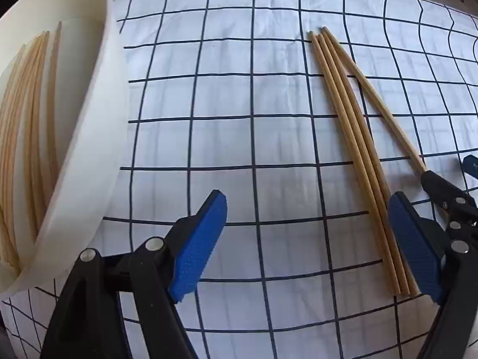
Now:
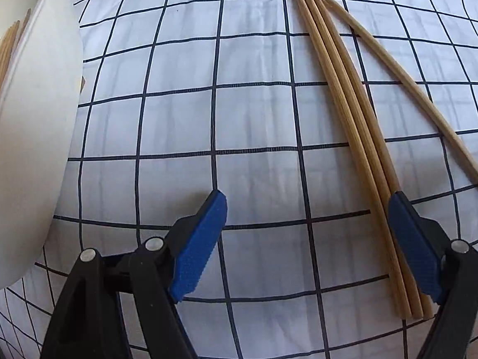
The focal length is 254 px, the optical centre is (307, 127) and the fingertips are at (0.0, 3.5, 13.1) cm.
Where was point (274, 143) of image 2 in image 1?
[299, 161]
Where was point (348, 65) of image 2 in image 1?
[353, 101]
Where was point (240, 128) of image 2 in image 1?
[274, 149]
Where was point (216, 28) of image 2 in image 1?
[249, 66]
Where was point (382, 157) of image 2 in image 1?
[377, 172]
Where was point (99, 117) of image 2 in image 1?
[149, 133]
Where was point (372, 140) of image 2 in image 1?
[370, 158]
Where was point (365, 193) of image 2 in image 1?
[365, 198]
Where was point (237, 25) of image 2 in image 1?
[266, 64]
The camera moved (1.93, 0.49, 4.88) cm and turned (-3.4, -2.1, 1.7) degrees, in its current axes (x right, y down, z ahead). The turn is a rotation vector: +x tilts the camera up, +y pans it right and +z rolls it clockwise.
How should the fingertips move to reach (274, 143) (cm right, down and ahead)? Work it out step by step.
Same point in image 1: (299, 161)
Lens distortion: small
Corrected for the turn = (299, 161) rotated by (3.4, 2.1, -1.7) degrees = (309, 146)
Shift in x = 309 − 274 = 35 px
Pixels from centre = 309 − 307 = 2 px
Depth = (focal length × move right − pixels from centre × move ahead) / shift = (254 × 1.93 − 2 × 4.88) / 35 = (490.22 − 9.76) / 35 = 480.46 / 35 = 13.7 cm
Right of the camera = (x − centre x) × depth / focal length = (274 − 307) × 13.7 / 254 = -1.8 cm
Down from the camera = (y − centre y) × depth / focal length = (143 − 127) × 13.7 / 254 = 0.9 cm
Offset = (right, down, depth) − fingertips = (-1.8, 0.9, 13.7) − (0.0, 3.5, 13.1) = (-1.8, -2.6, 0.6) cm
Would closing now pinch that exact spot? no
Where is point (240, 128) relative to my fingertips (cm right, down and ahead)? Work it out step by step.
Same point in image 1: (274, 149)
Lens distortion: small
Corrected for the turn = (274, 149) rotated by (3.4, 2.1, -1.7) degrees = (284, 135)
Shift in x = 284 − 240 = 44 px
Pixels from centre = 284 − 307 = -23 px
Depth = (focal length × move right − pixels from centre × move ahead) / shift = (254 × 1.93 − (-23) × 4.88) / 44 = (490.22 − (-112.24)) / 44 = 602.46 / 44 = 13.7 cm
Right of the camera = (x − centre x) × depth / focal length = (240 − 307) × 13.7 / 254 = -3.6 cm
Down from the camera = (y − centre y) × depth / focal length = (128 − 127) × 13.7 / 254 = 0.1 cm
Offset = (right, down, depth) − fingertips = (-3.6, 0.1, 13.7) − (0.0, 3.5, 13.1) = (-3.6, -3.4, 0.6) cm
Would closing now pinch that exact spot? no
